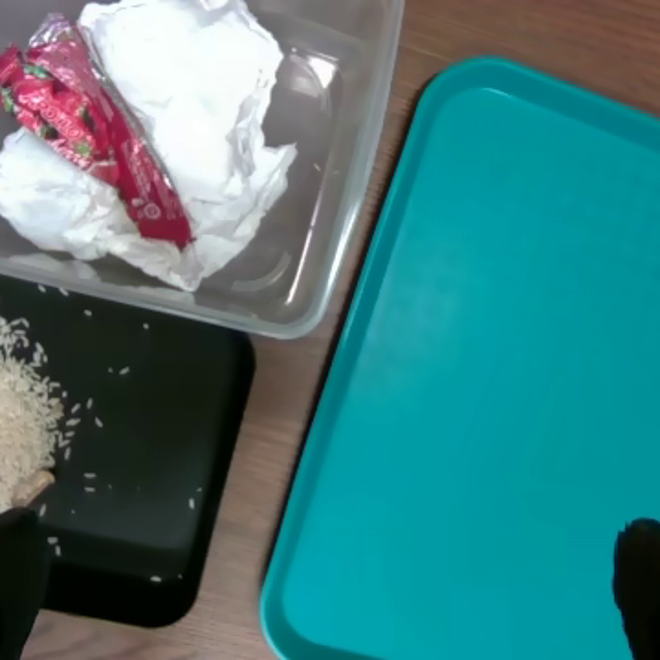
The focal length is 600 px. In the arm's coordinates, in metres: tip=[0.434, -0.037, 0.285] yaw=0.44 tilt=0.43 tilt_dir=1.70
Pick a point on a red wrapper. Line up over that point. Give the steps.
Red wrapper: at (85, 127)
Going straight down, the gripper lands at: (268, 362)
Error right in the picture ≈ -0.104 m
Error up in the picture ≈ 0.134 m
Picture right, in the arm's axes = (cos(yaw), sin(yaw)) = (cos(0.44), sin(0.44)) = (0.905, 0.426)
Picture up, in the arm's axes = (-sin(yaw), cos(yaw)) = (-0.426, 0.905)
Move = error right · picture right + error up · picture up = -0.104 · (0.905, 0.426) + 0.134 · (-0.426, 0.905) = (-0.151, 0.077) m
New position = tip + move = (0.434, -0.037) + (-0.151, 0.077) = (0.283, 0.040) m
Length of the move = √((-0.151)² + 0.077²) = 0.169 m
Already lined up (within 0.02 m)? 0.169 ≥ 0.02, so no
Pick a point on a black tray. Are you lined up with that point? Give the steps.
Black tray: at (158, 457)
Going straight down, the gripper lands at: (268, 362)
Error right in the picture ≈ -0.068 m
Error up in the picture ≈ -0.060 m
Picture right, in the arm's axes = (cos(yaw), sin(yaw)) = (cos(0.44), sin(0.44)) = (0.905, 0.426)
Picture up, in the arm's axes = (-sin(yaw), cos(yaw)) = (-0.426, 0.905)
Move = error right · picture right + error up · picture up = -0.068 · (0.905, 0.426) + (-0.060) · (-0.426, 0.905) = (-0.036, -0.083) m
New position = tip + move = (0.434, -0.037) + (-0.036, -0.083) = (0.398, -0.120) m
Length of the move = √((-0.036)² + (-0.083)²) = 0.090 m
Lined up (within 0.02 m)? 0.090 ≥ 0.02, so no
